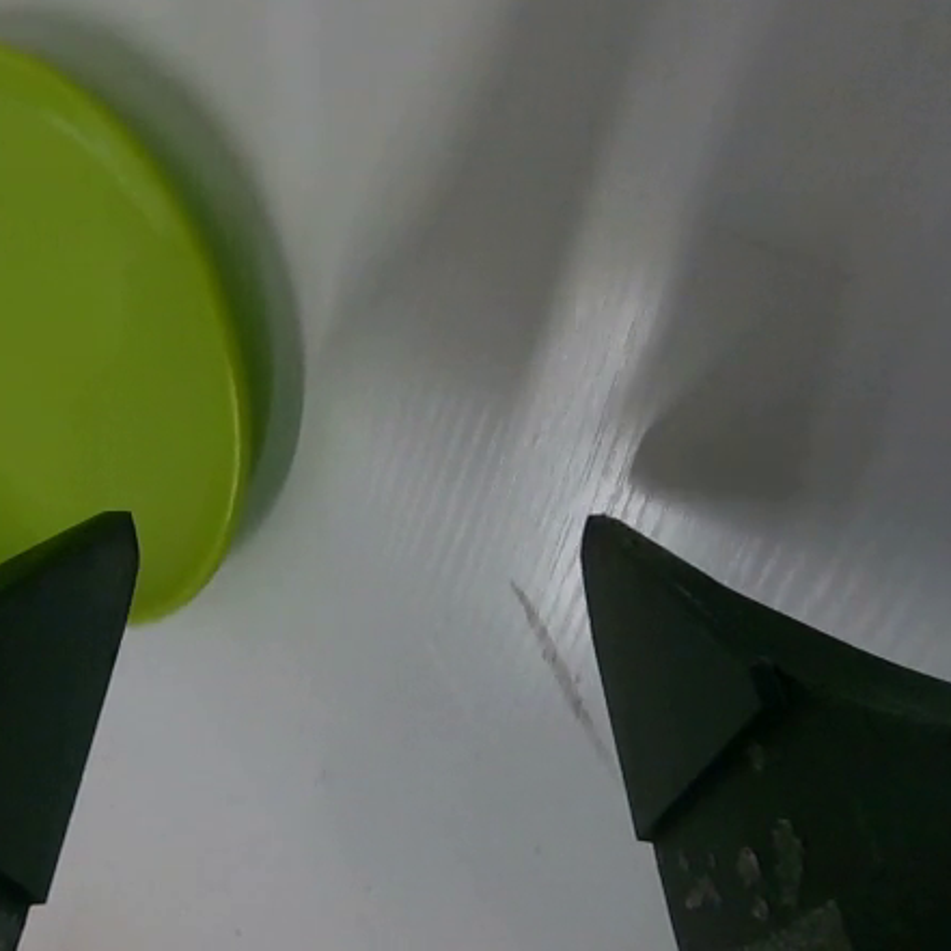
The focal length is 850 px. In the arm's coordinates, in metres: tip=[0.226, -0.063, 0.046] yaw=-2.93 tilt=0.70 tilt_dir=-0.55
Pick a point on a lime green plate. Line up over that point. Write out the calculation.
Lime green plate: at (37, 318)
Spot straight below the gripper: (441, 468)
Offset right in the image: about -0.113 m
Offset up in the image: about 0.017 m
Image right, in the arm's axes = (cos(yaw), sin(yaw)) = (cos(-2.93), sin(-2.93)) = (-0.978, -0.210)
Image up, in the arm's axes = (-sin(yaw), cos(yaw)) = (0.210, -0.978)
Move = offset right * image right + offset up * image up = -0.113 * (-0.978, -0.210) + 0.017 * (0.210, -0.978) = (0.114, 0.007) m
Goal = tip + move = (0.226, -0.063) + (0.114, 0.007) = (0.340, -0.056) m
Distance to move = sqrt(0.114^2 + 0.007^2) = 0.114 m
Already lined up (within 0.02 m)? 0.114 >= 0.02, so no
